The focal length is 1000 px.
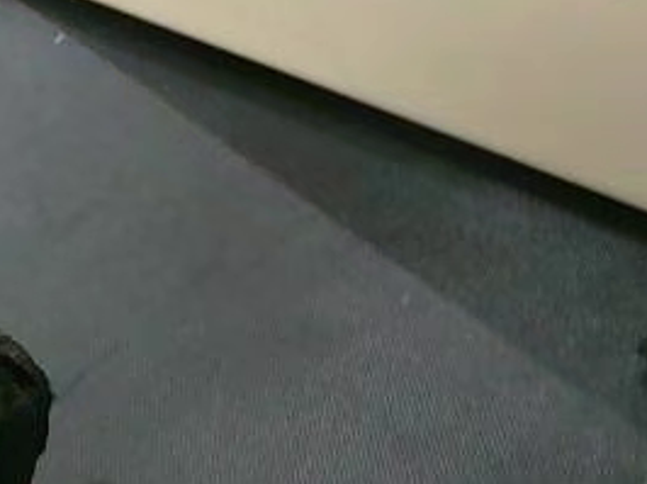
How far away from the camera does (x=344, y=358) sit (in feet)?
0.435

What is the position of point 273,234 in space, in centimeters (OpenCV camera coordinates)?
(-0.8, -0.1, 15.1)

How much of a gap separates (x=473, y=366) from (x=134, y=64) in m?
0.096

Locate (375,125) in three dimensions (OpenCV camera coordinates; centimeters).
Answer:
(0.8, -1.9, 16.4)

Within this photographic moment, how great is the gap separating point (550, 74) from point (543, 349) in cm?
3.5

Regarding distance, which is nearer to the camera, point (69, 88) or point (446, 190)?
point (446, 190)

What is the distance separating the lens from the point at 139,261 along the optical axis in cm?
15.3

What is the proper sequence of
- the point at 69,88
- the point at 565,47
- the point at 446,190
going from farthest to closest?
1. the point at 69,88
2. the point at 446,190
3. the point at 565,47

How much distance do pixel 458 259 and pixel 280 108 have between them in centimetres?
4.9

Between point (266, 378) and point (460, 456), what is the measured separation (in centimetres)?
2.9

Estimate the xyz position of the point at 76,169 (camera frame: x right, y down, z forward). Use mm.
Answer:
(-43, -13, 171)

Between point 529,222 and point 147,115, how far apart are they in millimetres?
73

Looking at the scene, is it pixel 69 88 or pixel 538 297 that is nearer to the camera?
pixel 538 297

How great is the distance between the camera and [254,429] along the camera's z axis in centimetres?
12.7

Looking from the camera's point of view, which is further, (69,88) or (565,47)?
(69,88)

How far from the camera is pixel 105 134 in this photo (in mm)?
176

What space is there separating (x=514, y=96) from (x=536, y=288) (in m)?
0.026

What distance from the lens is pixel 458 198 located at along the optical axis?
0.149 metres

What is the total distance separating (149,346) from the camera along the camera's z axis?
0.140 metres

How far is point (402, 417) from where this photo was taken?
0.409 feet

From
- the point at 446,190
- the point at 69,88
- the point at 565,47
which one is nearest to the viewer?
the point at 565,47

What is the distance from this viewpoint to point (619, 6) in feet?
0.360

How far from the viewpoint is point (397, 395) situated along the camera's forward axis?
0.417 feet
